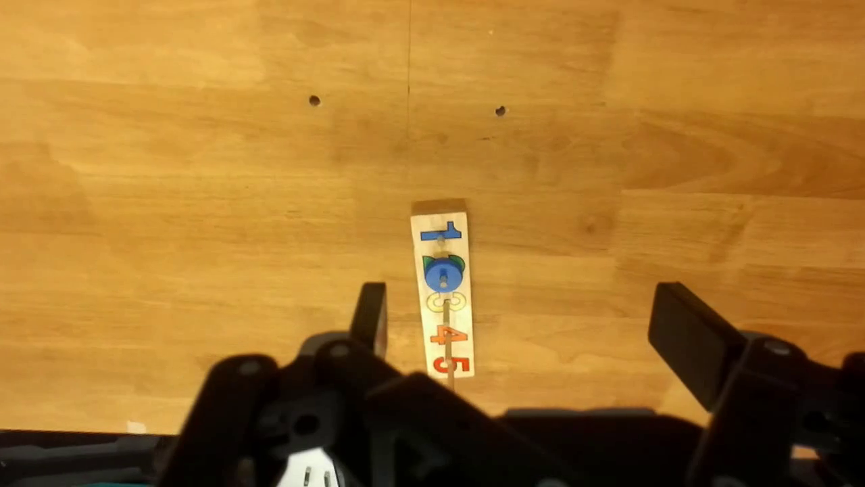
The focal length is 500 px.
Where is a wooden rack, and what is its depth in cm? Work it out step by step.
Pixel: (435, 318)
Endpoints: (419, 296), (471, 293)
Size in the image = √((471 − 419)² + (296 − 293)²) = 52 px
Actual size ≈ 5.4 cm
Distance from the camera = focal length × actual size ÷ size in the image = 500 × 5.4 ÷ 52 = 51.9 cm
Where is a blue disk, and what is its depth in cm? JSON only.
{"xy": [443, 274], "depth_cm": 49.4}
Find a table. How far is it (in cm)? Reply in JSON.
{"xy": [202, 202], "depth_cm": 47.9}
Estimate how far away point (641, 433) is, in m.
0.091
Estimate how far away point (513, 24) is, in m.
0.396
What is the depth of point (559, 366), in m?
0.580
